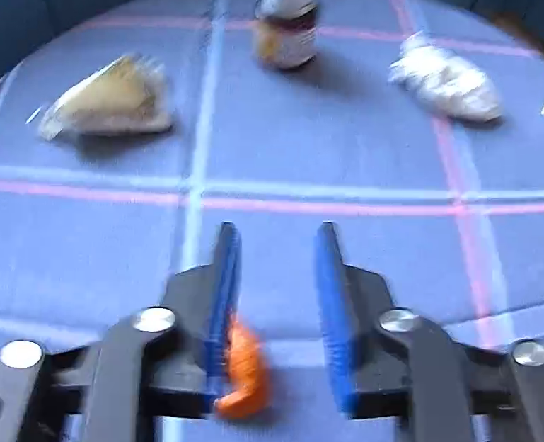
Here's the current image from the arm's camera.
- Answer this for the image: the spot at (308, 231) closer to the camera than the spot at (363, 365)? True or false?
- false
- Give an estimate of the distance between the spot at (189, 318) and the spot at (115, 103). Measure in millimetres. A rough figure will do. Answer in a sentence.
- The actual distance between the spot at (189, 318) and the spot at (115, 103) is close to 200 millimetres.
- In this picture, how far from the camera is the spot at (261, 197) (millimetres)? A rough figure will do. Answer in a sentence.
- The range from the camera to the spot at (261, 197) is 253 millimetres.
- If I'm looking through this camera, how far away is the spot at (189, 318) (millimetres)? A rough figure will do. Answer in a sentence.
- Judging by eye, the spot at (189, 318) is 86 millimetres from the camera.
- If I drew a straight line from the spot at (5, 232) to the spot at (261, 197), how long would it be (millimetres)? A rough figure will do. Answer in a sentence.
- The spot at (5, 232) and the spot at (261, 197) are 157 millimetres apart.
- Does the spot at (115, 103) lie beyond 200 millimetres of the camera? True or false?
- true
